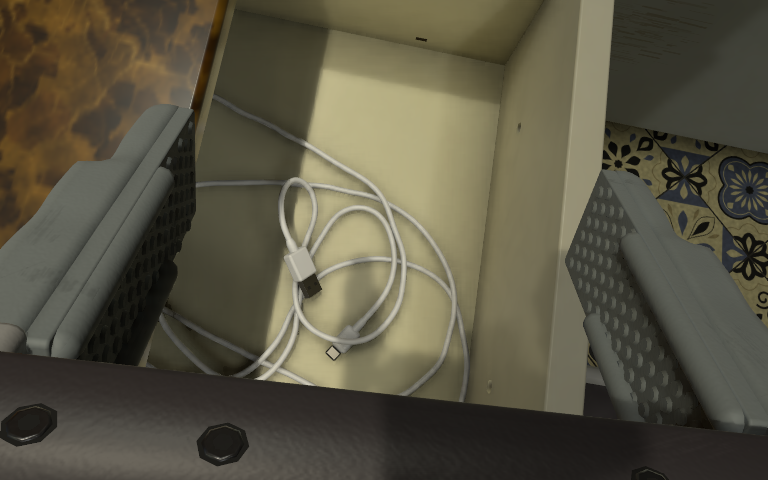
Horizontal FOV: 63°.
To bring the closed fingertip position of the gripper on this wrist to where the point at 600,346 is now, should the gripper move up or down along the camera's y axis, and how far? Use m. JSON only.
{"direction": "down", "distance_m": 0.034}

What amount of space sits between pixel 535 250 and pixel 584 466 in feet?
0.860

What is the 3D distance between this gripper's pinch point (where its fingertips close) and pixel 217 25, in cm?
15.3

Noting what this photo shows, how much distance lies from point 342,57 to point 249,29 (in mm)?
69

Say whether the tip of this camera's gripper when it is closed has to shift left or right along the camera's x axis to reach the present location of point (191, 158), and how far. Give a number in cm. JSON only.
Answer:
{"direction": "left", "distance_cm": 4.6}

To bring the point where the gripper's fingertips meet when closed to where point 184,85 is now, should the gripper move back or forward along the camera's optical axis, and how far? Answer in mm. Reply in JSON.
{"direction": "forward", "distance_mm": 102}

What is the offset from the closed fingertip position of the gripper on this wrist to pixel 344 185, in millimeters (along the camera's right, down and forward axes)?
(-29, -25, 278)

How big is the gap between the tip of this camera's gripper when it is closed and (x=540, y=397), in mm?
162

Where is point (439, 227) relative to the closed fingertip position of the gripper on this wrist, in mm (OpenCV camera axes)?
(36, 4, 279)

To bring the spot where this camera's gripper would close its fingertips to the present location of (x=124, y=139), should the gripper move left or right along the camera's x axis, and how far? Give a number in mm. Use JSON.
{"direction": "left", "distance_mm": 54}

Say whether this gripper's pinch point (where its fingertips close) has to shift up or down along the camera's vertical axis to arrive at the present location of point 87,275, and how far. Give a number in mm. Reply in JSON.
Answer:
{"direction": "down", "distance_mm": 17}

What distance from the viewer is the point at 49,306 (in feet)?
0.278

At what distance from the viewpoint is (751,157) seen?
54.13 inches

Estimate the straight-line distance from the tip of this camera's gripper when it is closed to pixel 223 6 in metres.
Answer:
0.159

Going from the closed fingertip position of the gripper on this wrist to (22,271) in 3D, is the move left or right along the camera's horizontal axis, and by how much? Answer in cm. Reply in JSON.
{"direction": "left", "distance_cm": 5.3}

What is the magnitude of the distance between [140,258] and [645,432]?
88 mm

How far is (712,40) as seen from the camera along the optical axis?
1010 millimetres

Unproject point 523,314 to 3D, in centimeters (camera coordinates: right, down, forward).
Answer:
(7.1, 3.8, 32.0)

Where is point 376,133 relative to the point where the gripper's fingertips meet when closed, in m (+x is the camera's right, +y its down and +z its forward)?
(-0.008, -0.063, 0.290)

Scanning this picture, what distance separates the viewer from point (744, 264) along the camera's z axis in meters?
1.313
